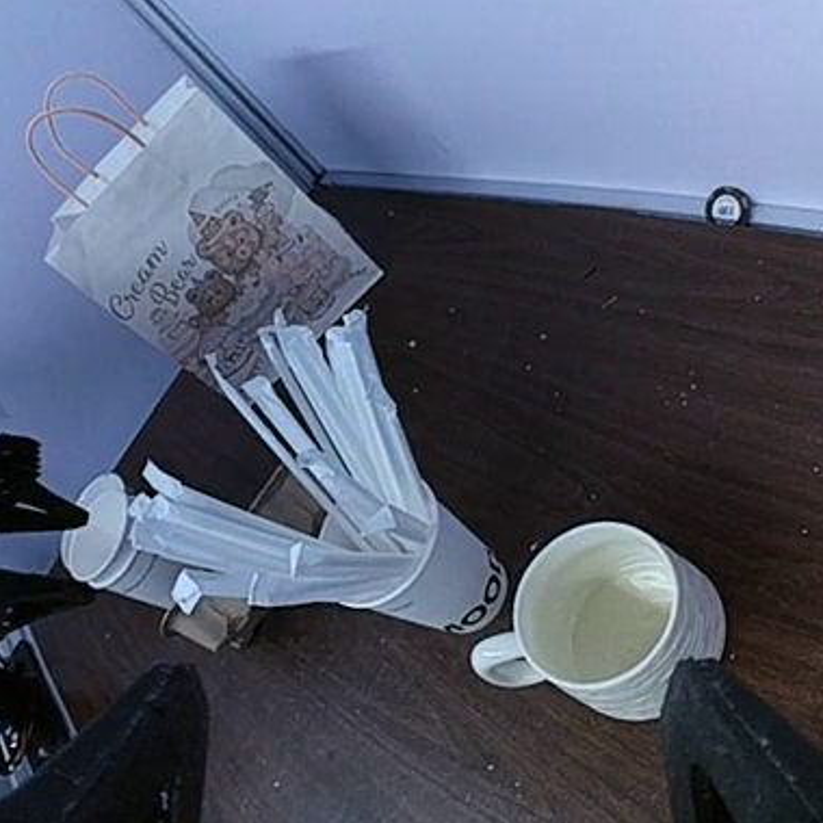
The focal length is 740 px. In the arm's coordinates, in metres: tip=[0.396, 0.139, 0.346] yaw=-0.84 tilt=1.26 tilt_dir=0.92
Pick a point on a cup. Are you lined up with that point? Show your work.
Cup: at (611, 605)
Where the gripper would land if it went straight down: (777, 810)
Offset right in the image ≈ -0.072 m
Offset up in the image ≈ 0.144 m
Image right, in the arm's axes = (cos(yaw), sin(yaw)) = (cos(-0.84), sin(-0.84)) = (0.667, -0.745)
Image up, in the arm's axes = (-sin(yaw), cos(yaw)) = (0.745, 0.667)
Move = offset right * image right + offset up * image up = -0.072 * (0.667, -0.745) + 0.144 * (0.745, 0.667) = (0.059, 0.150) m
New position = tip + move = (0.396, 0.139) + (0.059, 0.150) = (0.455, 0.289) m
Distance to move = sqrt(0.059^2 + 0.150^2) = 0.161 m
Lined up (within 0.02 m)? 0.161 >= 0.02, so no
